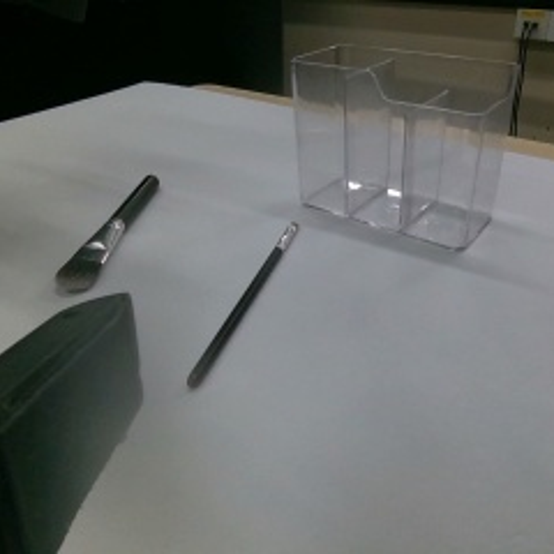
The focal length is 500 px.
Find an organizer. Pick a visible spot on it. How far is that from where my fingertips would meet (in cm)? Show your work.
Where the fingertips would meet: at (375, 314), depth: about 11.2 cm
Organizer: at (402, 111), depth: about 28.0 cm
Forward = object depth - fingertip depth = 28.0 - 11.2 = 16.8 cm
Right of the fingertips: about 2.9 cm
Down from the fingertips: about -10.1 cm
Total distance = sqrt(forward^2 + right^2 + down^2) = sqrt(16.8^2 + 2.9^2 + (-10.1)^2) = 19.8 cm
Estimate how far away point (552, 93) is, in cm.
139.8
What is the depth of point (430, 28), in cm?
147.3
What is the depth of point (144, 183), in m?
0.377
